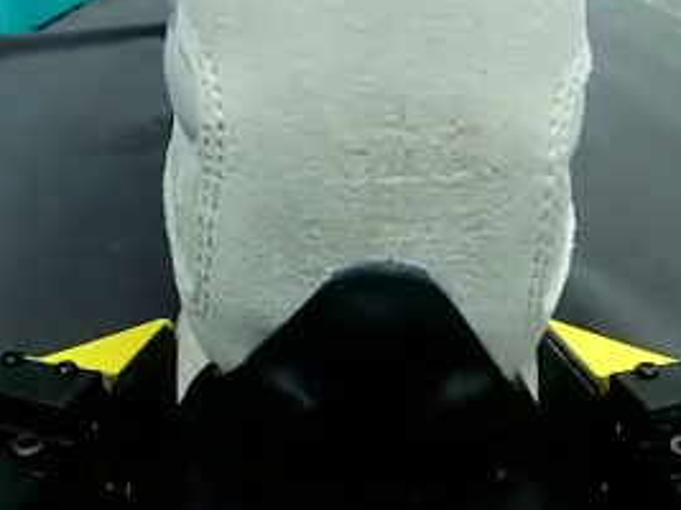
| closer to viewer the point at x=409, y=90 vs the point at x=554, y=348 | The point at x=409, y=90 |
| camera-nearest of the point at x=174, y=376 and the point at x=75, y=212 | The point at x=174, y=376 |
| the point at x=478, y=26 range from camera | 6.8 cm |
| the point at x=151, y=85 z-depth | 28.1 cm |
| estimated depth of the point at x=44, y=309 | 14.4 cm |
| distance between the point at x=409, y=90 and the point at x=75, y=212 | 15.6 cm |
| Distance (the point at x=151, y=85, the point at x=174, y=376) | 22.1 cm |
